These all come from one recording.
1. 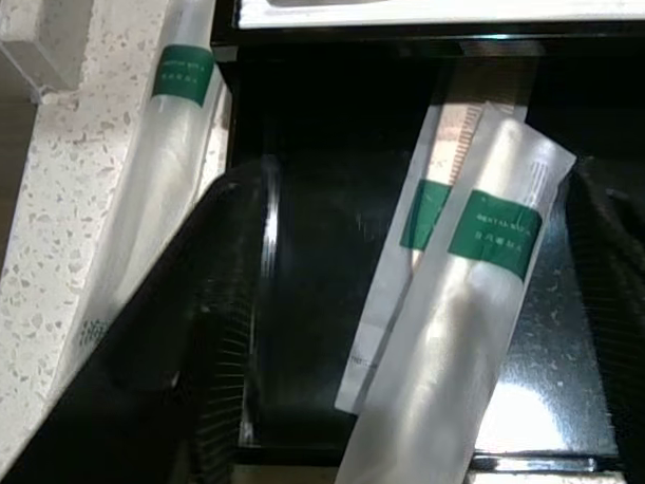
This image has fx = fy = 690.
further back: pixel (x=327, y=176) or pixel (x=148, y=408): pixel (x=327, y=176)
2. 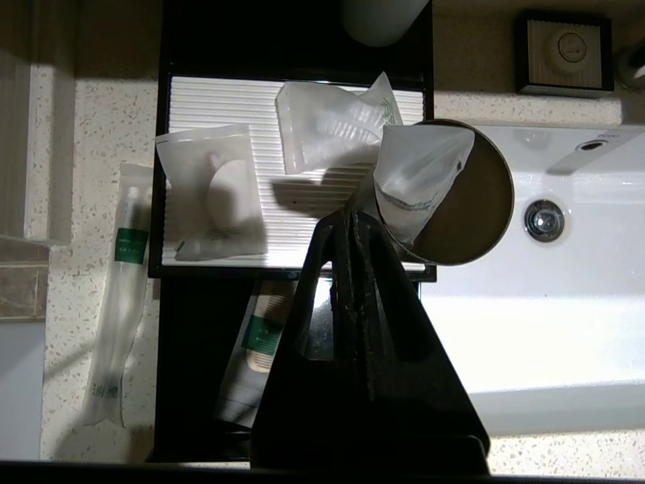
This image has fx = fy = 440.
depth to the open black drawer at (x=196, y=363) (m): 0.362
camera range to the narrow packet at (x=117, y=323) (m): 0.355
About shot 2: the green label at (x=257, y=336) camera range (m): 0.364
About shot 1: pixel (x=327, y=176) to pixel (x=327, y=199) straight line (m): 0.010
